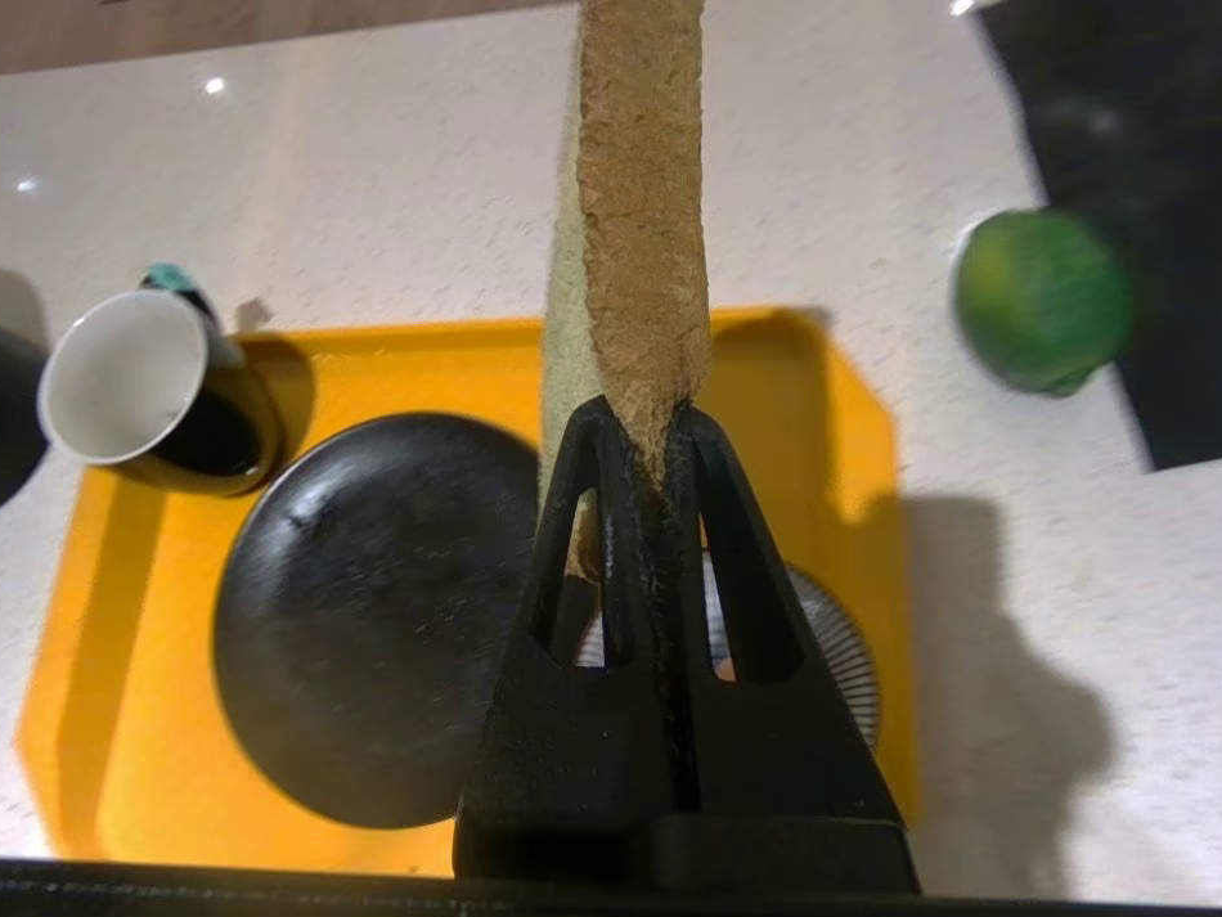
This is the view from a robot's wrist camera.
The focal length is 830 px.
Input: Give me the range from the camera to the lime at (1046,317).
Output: about 36.0 cm
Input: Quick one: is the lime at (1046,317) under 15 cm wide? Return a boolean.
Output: true
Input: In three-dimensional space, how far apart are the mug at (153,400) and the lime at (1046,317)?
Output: about 44.0 cm
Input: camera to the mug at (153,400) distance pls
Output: about 44.1 cm
